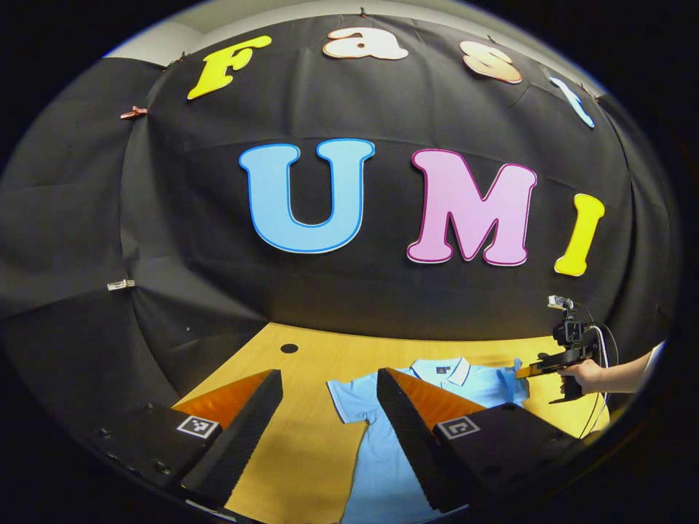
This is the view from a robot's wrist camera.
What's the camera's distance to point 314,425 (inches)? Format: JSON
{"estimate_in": 14.1}
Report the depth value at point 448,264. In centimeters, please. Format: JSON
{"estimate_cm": 56.7}
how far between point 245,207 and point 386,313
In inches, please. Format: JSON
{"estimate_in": 20.3}
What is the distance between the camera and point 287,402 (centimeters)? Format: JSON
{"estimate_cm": 42.5}
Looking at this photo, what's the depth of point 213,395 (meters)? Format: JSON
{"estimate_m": 0.090}
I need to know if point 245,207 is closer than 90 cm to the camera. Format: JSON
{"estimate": true}
